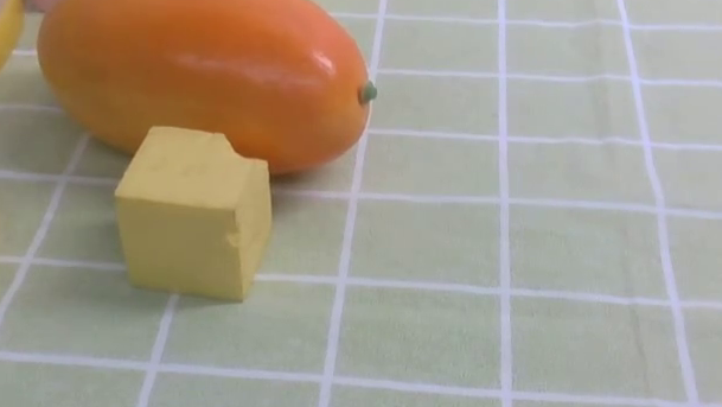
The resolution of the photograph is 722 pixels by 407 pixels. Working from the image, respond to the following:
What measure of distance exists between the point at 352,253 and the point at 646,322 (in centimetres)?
8.8

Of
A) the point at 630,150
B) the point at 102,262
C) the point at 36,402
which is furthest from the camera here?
the point at 630,150

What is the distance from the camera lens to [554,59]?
41.2 cm

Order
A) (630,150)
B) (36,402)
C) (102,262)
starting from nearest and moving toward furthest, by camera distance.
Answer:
(36,402) → (102,262) → (630,150)

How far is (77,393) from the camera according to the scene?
282 mm

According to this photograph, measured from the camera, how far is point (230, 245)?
29.7cm

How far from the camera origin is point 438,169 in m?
0.36

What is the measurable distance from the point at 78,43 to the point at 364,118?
0.09 metres

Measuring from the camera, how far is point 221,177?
0.977 ft

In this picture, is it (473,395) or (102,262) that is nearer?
(473,395)

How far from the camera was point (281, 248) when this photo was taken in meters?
0.33

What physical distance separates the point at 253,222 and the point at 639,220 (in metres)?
0.12

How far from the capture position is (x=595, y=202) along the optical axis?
0.34 meters

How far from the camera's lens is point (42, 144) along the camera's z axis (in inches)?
14.56

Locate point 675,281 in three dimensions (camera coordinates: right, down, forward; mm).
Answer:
(91, 23, 316)

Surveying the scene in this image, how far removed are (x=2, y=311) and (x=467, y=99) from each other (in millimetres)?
179

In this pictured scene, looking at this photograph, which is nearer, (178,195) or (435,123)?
(178,195)

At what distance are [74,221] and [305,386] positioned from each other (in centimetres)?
10.2

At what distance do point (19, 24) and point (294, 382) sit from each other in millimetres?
218

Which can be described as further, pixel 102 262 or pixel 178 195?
pixel 102 262

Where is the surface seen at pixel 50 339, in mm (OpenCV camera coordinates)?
(-87, 38, 298)

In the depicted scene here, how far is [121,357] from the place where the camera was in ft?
0.96

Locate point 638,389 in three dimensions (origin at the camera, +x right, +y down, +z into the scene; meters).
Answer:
(0.073, 0.049, 0.283)
